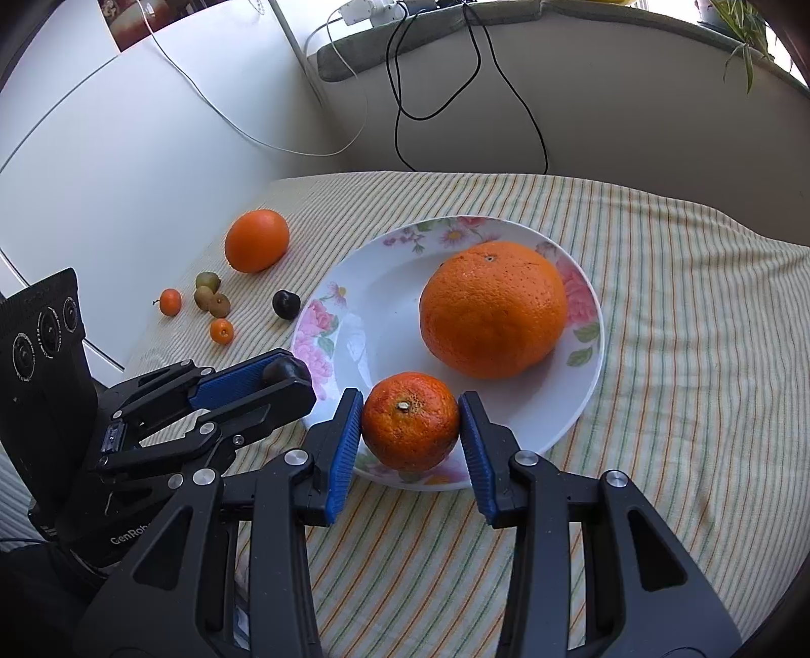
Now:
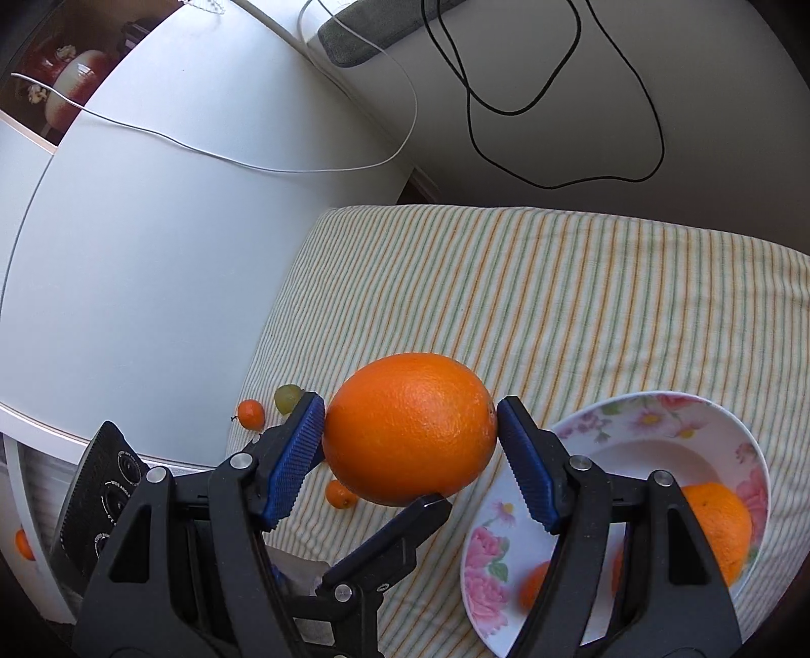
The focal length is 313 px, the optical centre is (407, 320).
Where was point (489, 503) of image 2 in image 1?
[326, 282]
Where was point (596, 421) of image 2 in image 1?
[413, 235]
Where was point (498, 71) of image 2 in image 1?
[427, 98]
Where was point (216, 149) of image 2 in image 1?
[221, 108]
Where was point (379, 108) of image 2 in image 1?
[341, 118]
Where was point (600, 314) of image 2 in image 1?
[438, 210]
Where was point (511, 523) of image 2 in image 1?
[342, 304]
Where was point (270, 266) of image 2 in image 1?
[224, 206]
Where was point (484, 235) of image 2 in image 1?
[377, 181]
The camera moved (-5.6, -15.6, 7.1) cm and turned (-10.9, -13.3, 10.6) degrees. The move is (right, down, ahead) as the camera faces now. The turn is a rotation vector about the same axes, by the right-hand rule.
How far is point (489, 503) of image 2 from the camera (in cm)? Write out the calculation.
In image 1: (326, 282)
Lens distortion: too large to triangulate
Depth by eye: about 13.9 cm
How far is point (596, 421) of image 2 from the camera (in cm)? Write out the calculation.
In image 1: (413, 235)
Lens distortion: too large to triangulate
Depth by eye: about 12.8 cm
